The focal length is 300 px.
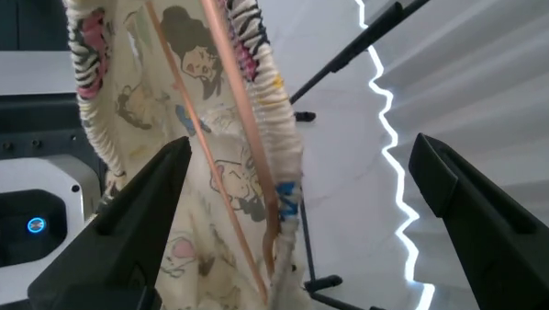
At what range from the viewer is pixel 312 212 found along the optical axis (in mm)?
1216

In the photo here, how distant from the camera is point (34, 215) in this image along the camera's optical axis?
0.304 meters

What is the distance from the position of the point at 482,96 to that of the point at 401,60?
0.399 m

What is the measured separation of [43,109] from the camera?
1.042 feet

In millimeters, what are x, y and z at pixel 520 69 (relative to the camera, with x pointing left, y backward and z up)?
(-768, -889, 267)

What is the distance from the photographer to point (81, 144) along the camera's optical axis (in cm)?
33.3

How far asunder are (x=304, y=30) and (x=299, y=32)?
27 mm

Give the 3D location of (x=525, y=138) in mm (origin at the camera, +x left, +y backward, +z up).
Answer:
(-781, -888, 51)

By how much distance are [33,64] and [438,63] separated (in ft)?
4.163

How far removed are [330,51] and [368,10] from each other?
31.5 cm

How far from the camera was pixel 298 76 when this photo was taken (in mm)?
1308

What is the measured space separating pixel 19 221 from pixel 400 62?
138.8 centimetres

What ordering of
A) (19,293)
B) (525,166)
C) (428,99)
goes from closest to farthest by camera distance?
1. (19,293)
2. (525,166)
3. (428,99)

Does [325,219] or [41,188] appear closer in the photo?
[41,188]

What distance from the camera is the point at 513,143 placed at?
92.1 cm

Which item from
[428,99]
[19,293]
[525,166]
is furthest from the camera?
[428,99]

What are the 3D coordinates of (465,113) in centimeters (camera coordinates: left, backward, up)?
(-70.4, -105.8, 15.2)

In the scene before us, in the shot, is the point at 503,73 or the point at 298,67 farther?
the point at 298,67

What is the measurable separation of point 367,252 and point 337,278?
177mm

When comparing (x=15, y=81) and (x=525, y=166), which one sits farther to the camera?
(x=525, y=166)

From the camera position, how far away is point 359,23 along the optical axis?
1.488m

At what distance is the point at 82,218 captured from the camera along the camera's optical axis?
0.998 feet

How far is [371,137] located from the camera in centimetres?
136.6
